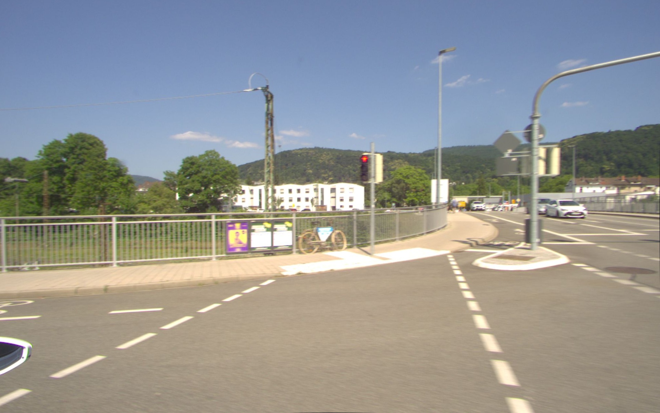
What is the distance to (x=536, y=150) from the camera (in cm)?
1037

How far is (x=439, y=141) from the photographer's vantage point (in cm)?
1802

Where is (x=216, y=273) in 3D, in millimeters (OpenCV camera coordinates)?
(-2627, 1344, 7745)

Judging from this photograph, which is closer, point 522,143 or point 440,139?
point 522,143

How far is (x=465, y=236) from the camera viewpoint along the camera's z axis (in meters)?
14.8

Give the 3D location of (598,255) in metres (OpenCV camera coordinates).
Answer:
(8.02, 1.23, 10.07)

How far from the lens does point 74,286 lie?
21.9 feet

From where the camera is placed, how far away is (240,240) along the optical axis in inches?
392

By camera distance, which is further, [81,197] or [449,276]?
[81,197]

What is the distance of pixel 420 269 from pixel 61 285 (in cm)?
777

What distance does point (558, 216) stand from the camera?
86.6ft

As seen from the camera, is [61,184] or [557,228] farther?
[61,184]

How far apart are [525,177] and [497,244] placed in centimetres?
339

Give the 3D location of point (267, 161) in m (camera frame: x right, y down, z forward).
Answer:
(-3.66, -2.87, 19.55)

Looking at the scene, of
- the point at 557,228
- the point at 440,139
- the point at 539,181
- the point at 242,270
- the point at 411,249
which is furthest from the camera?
the point at 557,228

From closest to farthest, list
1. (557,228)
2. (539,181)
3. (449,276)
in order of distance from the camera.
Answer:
(449,276), (539,181), (557,228)

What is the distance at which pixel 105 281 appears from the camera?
7.06m

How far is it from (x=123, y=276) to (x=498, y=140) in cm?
1120

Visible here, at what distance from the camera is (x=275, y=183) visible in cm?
1987

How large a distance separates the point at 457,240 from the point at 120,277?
11815mm

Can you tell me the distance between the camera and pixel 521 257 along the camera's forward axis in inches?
367

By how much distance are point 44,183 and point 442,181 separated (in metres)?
92.9

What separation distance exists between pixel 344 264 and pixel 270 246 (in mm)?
2551
